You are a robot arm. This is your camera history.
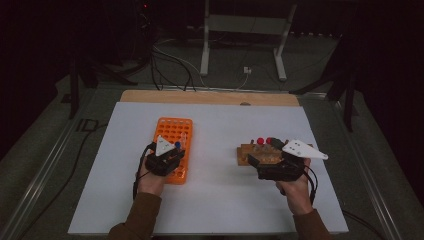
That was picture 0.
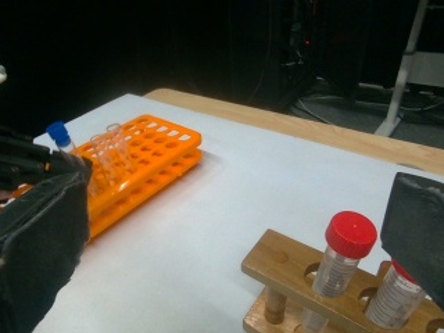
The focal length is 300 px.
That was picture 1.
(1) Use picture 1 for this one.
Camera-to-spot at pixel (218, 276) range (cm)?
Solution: 27.6 cm
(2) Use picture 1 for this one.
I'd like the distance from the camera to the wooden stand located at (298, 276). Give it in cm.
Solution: 17.5 cm
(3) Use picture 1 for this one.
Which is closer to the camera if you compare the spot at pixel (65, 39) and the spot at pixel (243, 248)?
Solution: the spot at pixel (243, 248)
